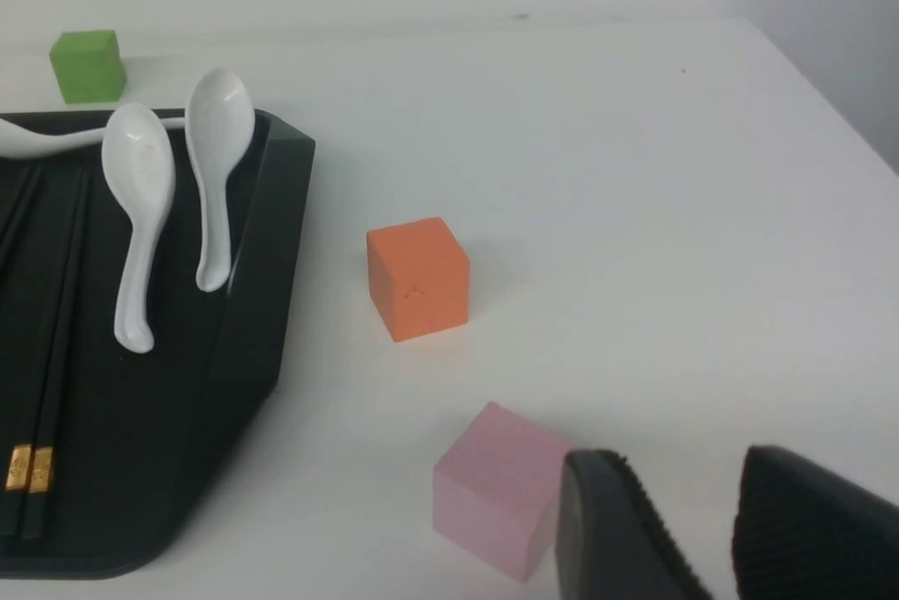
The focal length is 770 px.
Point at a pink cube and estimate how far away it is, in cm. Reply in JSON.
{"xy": [497, 488], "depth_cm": 24.0}
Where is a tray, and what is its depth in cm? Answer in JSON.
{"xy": [266, 223], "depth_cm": 35.1}
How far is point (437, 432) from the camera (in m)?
0.300
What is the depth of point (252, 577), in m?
0.262
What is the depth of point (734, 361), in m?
0.312
